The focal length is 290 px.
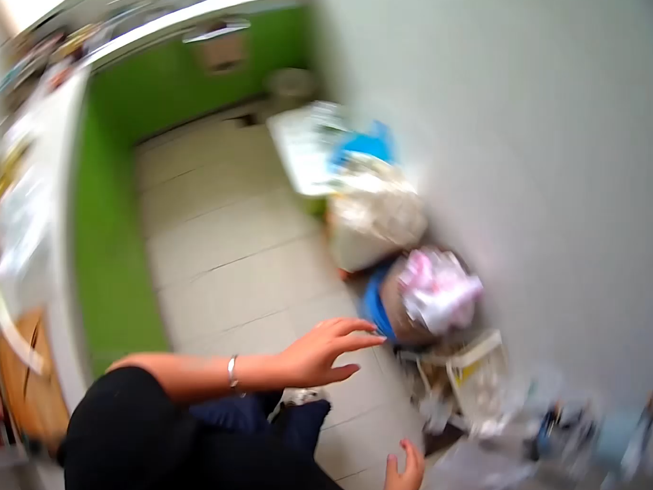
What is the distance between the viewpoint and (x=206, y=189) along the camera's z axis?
1541mm

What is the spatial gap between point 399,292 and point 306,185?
59.5 centimetres

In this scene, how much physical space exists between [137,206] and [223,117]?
31.00 inches

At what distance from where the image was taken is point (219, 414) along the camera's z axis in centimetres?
40.5

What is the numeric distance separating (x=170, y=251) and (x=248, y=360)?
1.196 m

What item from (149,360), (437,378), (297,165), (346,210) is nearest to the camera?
(149,360)

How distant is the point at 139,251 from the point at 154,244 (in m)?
0.089

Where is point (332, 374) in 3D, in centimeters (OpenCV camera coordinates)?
(1.0, 16.3, 34.3)

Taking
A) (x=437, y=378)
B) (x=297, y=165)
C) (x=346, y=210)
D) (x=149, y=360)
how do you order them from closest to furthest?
(x=149, y=360)
(x=346, y=210)
(x=437, y=378)
(x=297, y=165)

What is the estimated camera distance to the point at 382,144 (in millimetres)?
1018

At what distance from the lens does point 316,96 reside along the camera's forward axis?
54.41 inches

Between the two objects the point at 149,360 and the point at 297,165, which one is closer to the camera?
the point at 149,360

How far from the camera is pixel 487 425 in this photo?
66.5 cm

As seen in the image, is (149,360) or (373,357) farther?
(373,357)

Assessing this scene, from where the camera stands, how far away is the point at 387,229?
849 millimetres

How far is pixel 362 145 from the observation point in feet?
3.422

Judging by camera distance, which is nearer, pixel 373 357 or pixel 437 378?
pixel 437 378

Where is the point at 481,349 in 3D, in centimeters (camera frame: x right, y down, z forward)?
(46.0, 30.5, 73.5)

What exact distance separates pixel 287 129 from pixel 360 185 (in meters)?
0.581

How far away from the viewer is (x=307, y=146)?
3.850ft

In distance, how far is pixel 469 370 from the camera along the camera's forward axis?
729 millimetres

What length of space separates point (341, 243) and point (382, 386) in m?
0.684

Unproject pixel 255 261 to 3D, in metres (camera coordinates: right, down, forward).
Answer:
(-0.341, 0.080, 1.380)
